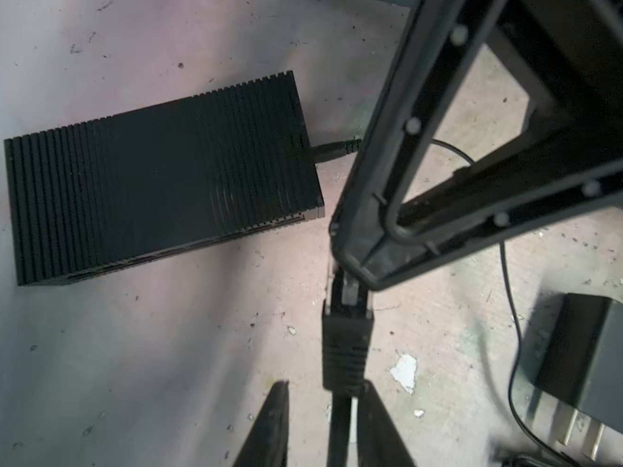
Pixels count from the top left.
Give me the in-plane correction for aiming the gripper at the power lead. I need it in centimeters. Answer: right by 0.9 cm and up by 4.1 cm
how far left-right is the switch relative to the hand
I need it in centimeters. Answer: left by 7.3 cm
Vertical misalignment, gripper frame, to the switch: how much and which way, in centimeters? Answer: up by 3.4 cm
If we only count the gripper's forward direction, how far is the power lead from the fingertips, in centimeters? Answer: 9.6 cm
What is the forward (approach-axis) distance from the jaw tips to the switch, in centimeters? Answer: 7.6 cm
